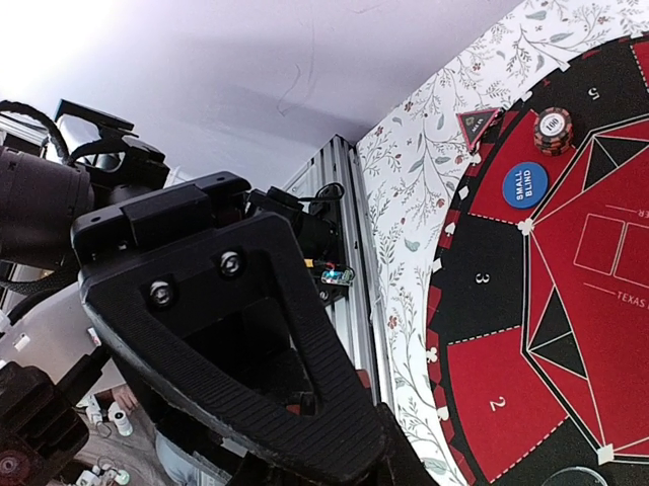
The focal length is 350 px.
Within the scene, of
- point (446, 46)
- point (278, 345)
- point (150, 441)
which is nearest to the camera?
point (278, 345)

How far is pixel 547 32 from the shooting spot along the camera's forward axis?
0.990 feet

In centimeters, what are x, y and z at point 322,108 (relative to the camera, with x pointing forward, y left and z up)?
(57.8, 0.6, 23.3)

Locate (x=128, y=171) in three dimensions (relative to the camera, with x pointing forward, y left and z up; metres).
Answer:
(0.195, 0.127, 0.045)

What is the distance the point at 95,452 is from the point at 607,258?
45.21 inches

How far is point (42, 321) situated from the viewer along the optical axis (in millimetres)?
90

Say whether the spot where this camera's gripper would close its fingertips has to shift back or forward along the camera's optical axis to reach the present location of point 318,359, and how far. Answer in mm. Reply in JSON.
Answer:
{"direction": "back", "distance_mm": 20}

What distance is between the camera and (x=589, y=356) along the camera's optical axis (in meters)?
0.197

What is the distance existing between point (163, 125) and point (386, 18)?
44.4cm

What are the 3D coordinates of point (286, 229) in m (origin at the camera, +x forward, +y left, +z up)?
(0.102, 0.012, 0.004)

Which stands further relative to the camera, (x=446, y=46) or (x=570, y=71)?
(x=446, y=46)

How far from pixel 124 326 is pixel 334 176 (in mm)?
531

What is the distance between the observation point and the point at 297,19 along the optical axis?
440 millimetres

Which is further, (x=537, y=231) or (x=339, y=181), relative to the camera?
(x=339, y=181)

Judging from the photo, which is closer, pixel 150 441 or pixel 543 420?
pixel 543 420

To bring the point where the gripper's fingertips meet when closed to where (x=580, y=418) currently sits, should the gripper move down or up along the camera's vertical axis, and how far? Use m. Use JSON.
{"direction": "down", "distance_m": 0.079}

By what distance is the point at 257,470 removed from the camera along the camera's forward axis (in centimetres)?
6.1

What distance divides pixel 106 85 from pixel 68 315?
598 mm

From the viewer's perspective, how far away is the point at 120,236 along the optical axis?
0.091 meters

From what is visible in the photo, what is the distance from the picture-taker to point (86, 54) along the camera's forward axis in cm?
43.9

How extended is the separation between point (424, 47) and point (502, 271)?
384 mm

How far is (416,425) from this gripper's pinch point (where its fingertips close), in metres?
0.260

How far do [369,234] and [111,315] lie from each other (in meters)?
0.405

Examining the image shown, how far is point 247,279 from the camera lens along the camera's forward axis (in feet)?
0.317

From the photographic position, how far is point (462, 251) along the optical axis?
330mm

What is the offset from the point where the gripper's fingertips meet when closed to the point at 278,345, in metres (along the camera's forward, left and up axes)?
(0.044, 0.021, 0.009)

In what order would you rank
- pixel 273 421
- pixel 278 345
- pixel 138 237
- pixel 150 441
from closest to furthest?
pixel 273 421, pixel 138 237, pixel 278 345, pixel 150 441
